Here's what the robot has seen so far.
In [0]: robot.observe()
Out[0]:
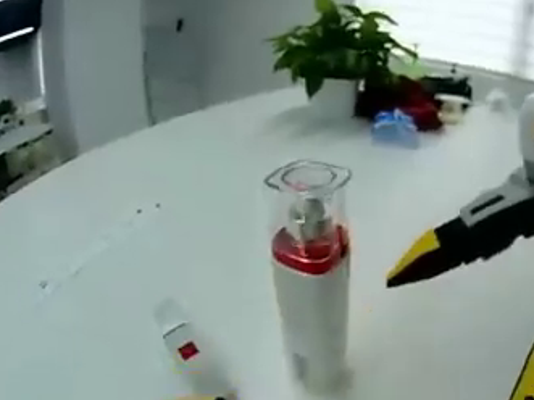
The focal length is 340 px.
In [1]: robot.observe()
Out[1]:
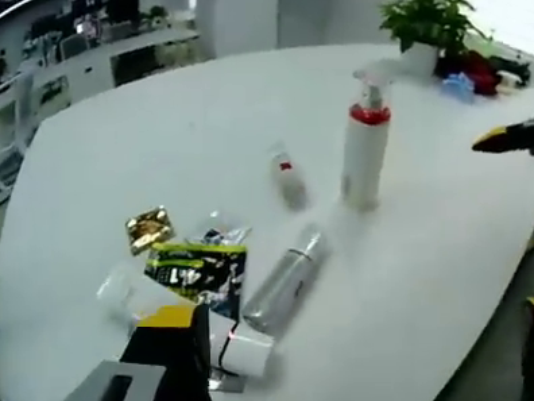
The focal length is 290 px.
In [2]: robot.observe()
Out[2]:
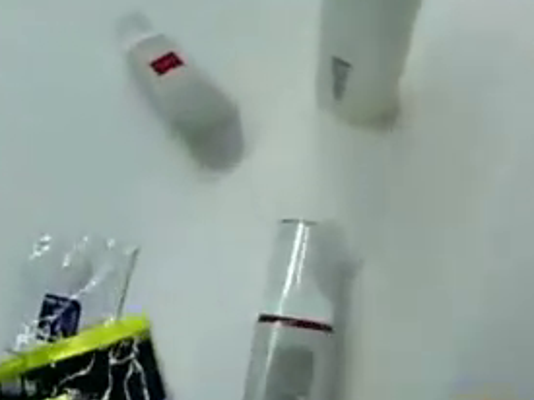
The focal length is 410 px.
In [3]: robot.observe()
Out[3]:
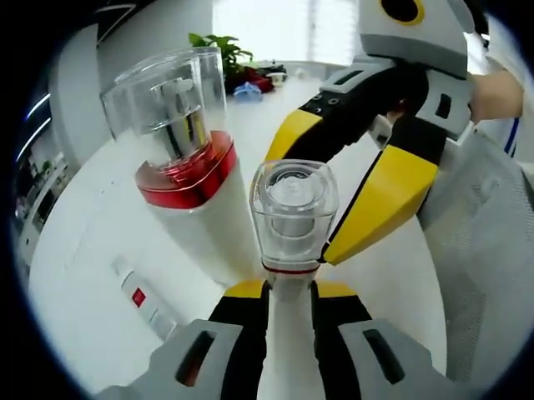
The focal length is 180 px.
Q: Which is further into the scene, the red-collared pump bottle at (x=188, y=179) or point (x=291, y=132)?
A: Point (x=291, y=132).
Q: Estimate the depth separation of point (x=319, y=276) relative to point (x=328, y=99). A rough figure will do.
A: ~77 millimetres.
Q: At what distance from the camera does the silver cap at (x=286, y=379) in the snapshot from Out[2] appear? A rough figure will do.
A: ~128 millimetres.
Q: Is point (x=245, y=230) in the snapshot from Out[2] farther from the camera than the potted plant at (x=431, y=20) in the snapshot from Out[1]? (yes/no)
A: No.
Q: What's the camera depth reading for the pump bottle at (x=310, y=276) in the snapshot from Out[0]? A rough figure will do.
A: ~177 millimetres.
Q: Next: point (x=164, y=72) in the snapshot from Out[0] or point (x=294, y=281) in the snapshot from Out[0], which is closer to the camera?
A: Point (x=294, y=281) in the snapshot from Out[0].
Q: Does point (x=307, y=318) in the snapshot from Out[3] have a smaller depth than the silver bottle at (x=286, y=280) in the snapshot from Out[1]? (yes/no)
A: Yes.
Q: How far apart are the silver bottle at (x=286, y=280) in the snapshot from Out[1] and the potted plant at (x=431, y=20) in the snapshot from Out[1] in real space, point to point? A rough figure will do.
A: ~1006 millimetres.
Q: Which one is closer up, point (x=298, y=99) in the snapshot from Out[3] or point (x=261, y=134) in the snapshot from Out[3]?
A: Point (x=261, y=134) in the snapshot from Out[3].
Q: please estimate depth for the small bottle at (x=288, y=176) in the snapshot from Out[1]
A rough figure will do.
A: ~370 millimetres.
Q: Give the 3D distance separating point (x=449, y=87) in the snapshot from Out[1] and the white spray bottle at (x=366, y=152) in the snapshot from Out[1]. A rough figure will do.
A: ~645 millimetres.
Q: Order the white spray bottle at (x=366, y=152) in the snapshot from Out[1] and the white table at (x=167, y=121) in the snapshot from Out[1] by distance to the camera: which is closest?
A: The white spray bottle.
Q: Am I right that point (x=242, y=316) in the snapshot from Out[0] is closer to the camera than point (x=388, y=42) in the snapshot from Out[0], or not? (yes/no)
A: Yes.
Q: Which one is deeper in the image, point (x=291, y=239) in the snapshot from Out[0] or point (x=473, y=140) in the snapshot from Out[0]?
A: Point (x=473, y=140) in the snapshot from Out[0].
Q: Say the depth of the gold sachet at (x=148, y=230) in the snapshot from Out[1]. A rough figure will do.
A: ~351 millimetres.
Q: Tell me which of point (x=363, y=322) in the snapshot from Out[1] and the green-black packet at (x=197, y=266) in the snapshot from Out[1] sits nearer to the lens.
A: Point (x=363, y=322) in the snapshot from Out[1].
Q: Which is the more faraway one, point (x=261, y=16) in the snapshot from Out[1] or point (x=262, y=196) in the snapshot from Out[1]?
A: Point (x=261, y=16) in the snapshot from Out[1].
